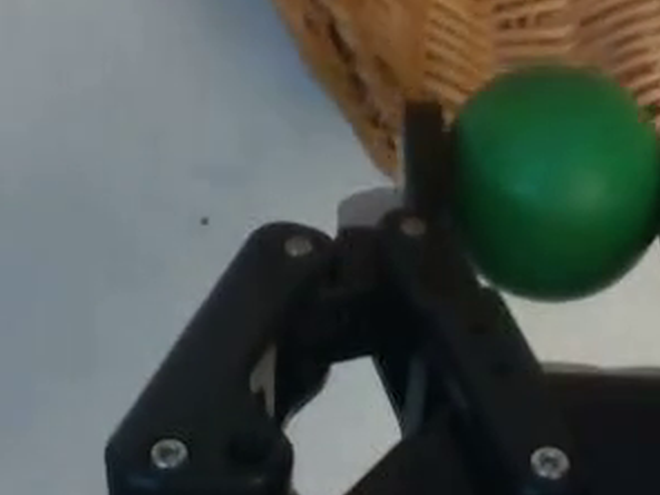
The ball at (554, 181) sits 21 centimetres from the camera.
The depth of the spot at (364, 377) is 46 centimetres.
From where the picture was taken, the spot at (384, 92) is about 33 centimetres away.
The z-distance from the camera to the spot at (139, 192) is 42 centimetres.
The spot at (14, 10) lies at roughly 39 centimetres from the camera.
